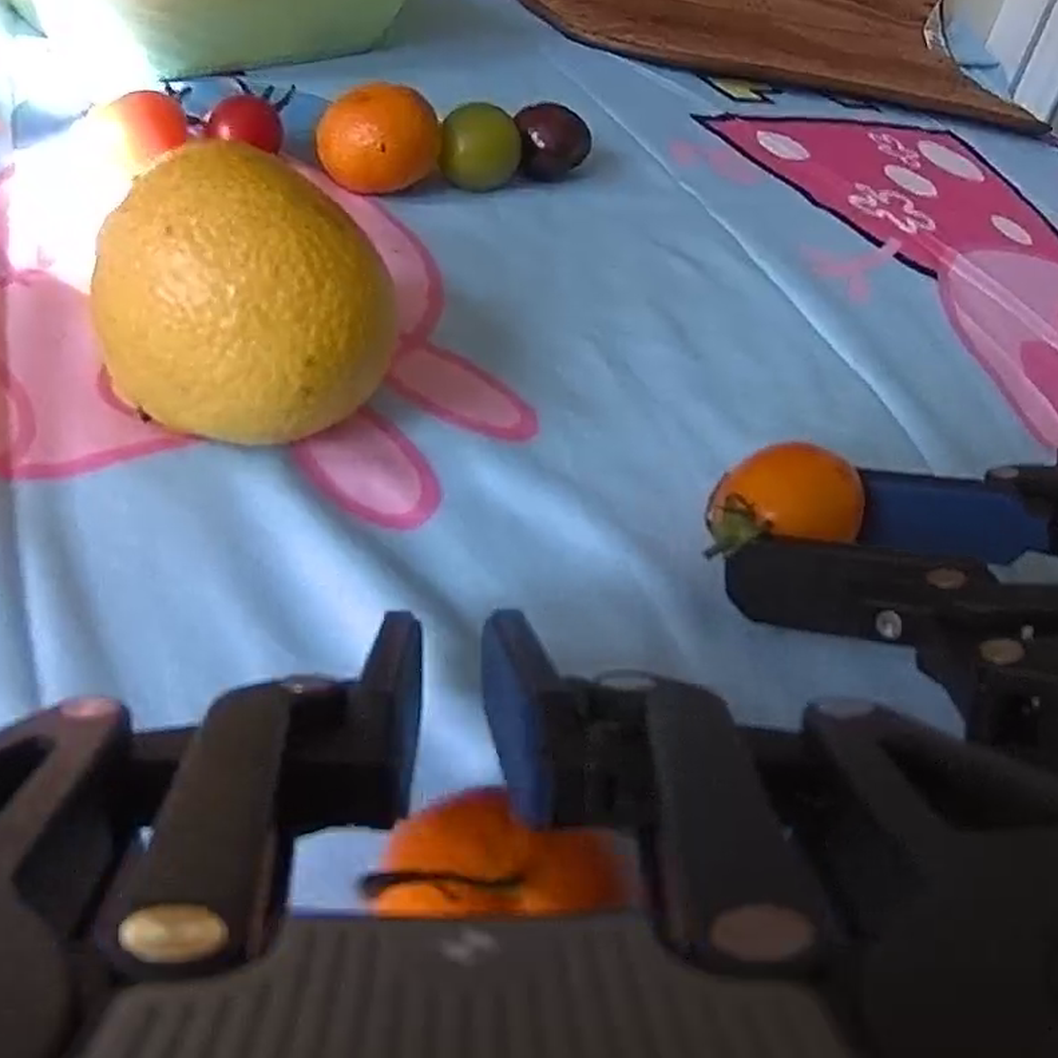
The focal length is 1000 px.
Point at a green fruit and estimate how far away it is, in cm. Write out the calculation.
Pixel: (480, 145)
Opposite edges: (480, 103), (480, 190)
Size in pixels = 190 - 103 = 87 px
Real size: about 2.9 cm
Distance from the camera = focal length * real size / size in pixels = 1000 * 2.9 / 87 = 33.3 cm
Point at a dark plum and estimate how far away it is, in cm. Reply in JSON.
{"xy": [554, 142], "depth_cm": 33.2}
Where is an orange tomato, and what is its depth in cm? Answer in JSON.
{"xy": [792, 496], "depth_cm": 20.3}
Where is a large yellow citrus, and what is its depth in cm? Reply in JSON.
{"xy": [244, 296], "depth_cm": 17.9}
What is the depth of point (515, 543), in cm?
21.3
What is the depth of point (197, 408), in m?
0.189
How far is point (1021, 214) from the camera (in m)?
0.451
